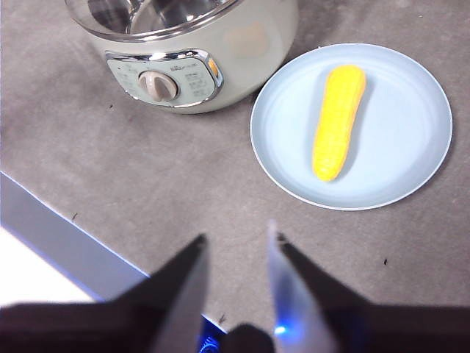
The distance separating the light-blue plate at (x=402, y=130) and the lid at (x=113, y=20) is roughly 35.4 centimetres.
In reality, the light-blue plate is 20.0 centimetres wide.
Looking through the camera, the lid at (x=113, y=20) is about 39.8 centimetres away.
Side to side, the width of the corn is about 3.4 centimetres.
In camera coordinates, the corn has a depth of 34.7 centimetres.
